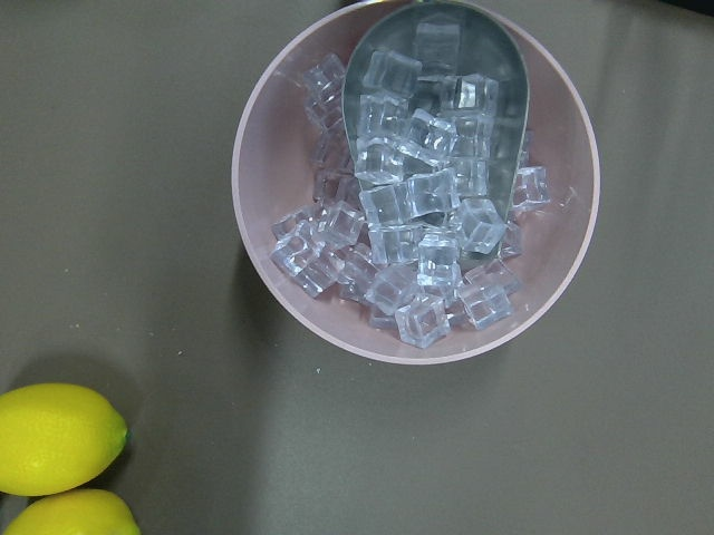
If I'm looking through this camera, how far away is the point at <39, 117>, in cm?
36.2 cm.

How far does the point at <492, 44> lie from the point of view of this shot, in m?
0.275 m.

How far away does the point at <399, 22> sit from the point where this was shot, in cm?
27.5 cm.

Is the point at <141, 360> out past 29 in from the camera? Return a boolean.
False

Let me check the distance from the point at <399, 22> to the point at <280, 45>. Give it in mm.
128 mm.

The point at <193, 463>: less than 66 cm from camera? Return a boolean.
True

